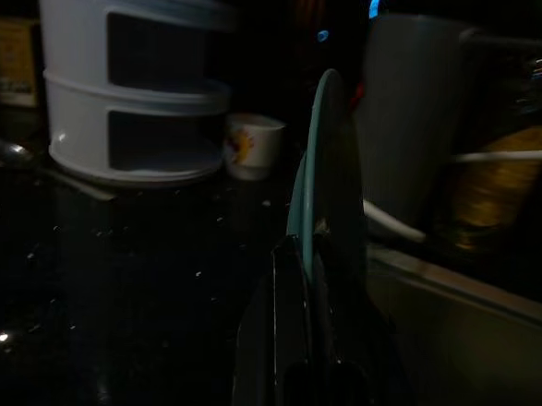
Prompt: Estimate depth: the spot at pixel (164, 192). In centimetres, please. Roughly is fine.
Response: around 48 centimetres

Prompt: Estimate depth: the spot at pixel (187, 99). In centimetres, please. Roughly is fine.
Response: around 46 centimetres

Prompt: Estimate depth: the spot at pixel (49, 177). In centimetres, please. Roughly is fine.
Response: around 46 centimetres

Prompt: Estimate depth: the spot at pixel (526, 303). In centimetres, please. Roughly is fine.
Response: around 42 centimetres

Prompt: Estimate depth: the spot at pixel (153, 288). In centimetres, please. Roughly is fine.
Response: around 32 centimetres

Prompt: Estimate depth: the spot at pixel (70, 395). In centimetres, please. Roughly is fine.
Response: around 22 centimetres

